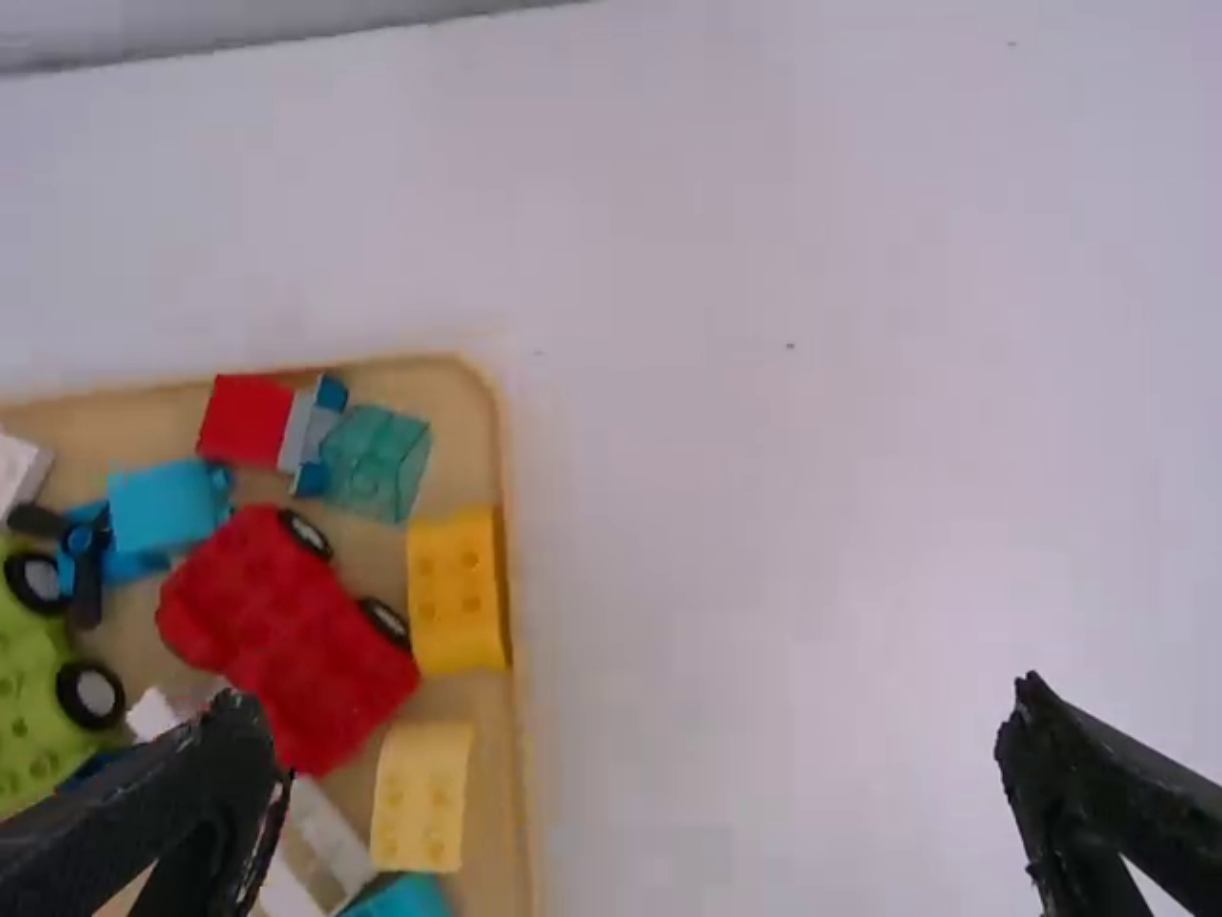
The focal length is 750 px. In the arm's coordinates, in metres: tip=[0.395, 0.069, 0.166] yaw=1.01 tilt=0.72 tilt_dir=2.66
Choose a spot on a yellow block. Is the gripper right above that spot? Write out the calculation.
Yellow block: at (422, 763)
Spot straight below the gripper: (666, 688)
Offset right in the image: about -0.086 m
Offset up in the image: about -0.026 m
Image right, in the arm's axes = (cos(yaw), sin(yaw)) = (cos(1.01), sin(1.01)) = (0.532, 0.847)
Image up, in the arm's axes = (-sin(yaw), cos(yaw)) = (-0.847, 0.532)
Move = offset right * image right + offset up * image up = -0.086 * (0.532, 0.847) + (-0.026) * (-0.847, 0.532) = (-0.024, -0.087) m
Target = tip + move = (0.395, 0.069) + (-0.024, -0.087) = (0.371, -0.018) m
Distance to move = sqrt((-0.024)^2 + (-0.087)^2) = 0.090 m
Lined up (within 0.02 m)? 0.090 >= 0.02, so no
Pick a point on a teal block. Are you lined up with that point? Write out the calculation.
Teal block: at (375, 453)
Spot straight below the gripper: (666, 688)
Offset right in the image: about -0.114 m
Offset up in the image: about 0.090 m
Image right, in the arm's axes = (cos(yaw), sin(yaw)) = (cos(1.01), sin(1.01)) = (0.532, 0.847)
Image up, in the arm's axes = (-sin(yaw), cos(yaw)) = (-0.847, 0.532)
Move = offset right * image right + offset up * image up = -0.114 * (0.532, 0.847) + 0.090 * (-0.847, 0.532) = (-0.137, -0.049) m
Target = tip + move = (0.395, 0.069) + (-0.137, -0.049) = (0.258, 0.020) m
Distance to move = sqrt((-0.137)^2 + (-0.049)^2) = 0.145 m
Lined up (within 0.02 m)? 0.145 >= 0.02, so no
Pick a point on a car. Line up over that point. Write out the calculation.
Car: at (256, 610)
Spot straight below the gripper: (666, 688)
Offset right in the image: about -0.147 m
Offset up in the image: about 0.028 m
Image right, in the arm's axes = (cos(yaw), sin(yaw)) = (cos(1.01), sin(1.01)) = (0.532, 0.847)
Image up, in the arm's axes = (-sin(yaw), cos(yaw)) = (-0.847, 0.532)
Move = offset right * image right + offset up * image up = -0.147 * (0.532, 0.847) + 0.028 * (-0.847, 0.532) = (-0.102, -0.110) m
Target = tip + move = (0.395, 0.069) + (-0.102, -0.110) = (0.293, -0.041) m
Distance to move = sqrt((-0.102)^2 + (-0.110)^2) = 0.150 m
Already lined up (within 0.02 m)? 0.150 >= 0.02, so no
